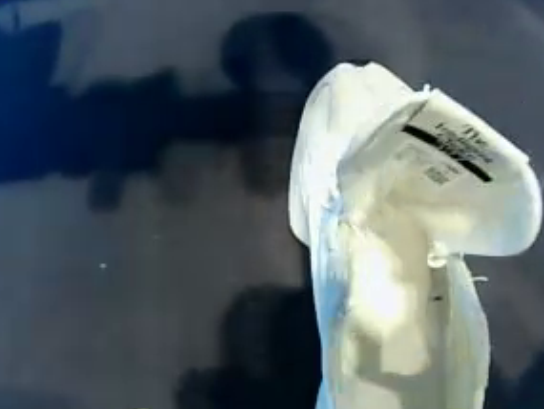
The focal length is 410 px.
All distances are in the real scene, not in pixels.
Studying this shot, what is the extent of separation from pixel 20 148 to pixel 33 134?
0.061 ft

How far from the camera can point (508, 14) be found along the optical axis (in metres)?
0.322

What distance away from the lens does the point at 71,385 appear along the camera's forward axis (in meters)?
0.261

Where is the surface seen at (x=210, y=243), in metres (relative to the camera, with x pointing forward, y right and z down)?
(0.280, -0.043, 0.027)

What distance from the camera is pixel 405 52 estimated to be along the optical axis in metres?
0.314

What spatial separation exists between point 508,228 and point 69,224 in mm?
303

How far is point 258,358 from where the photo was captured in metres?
0.253

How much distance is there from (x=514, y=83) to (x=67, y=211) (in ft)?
1.285

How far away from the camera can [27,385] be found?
0.264m

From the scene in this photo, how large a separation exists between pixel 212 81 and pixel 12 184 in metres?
0.206

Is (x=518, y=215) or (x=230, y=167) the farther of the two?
(x=230, y=167)

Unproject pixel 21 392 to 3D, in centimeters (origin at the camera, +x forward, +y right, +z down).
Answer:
(26.3, -21.3, 14.5)

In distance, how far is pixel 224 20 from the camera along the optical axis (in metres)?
0.344

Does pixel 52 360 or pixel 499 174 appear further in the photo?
pixel 52 360

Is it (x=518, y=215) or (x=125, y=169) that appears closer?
(x=518, y=215)

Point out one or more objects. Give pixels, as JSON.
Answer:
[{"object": "shoe", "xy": [397, 312]}]

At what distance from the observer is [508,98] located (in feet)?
0.958

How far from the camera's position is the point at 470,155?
0.118 metres
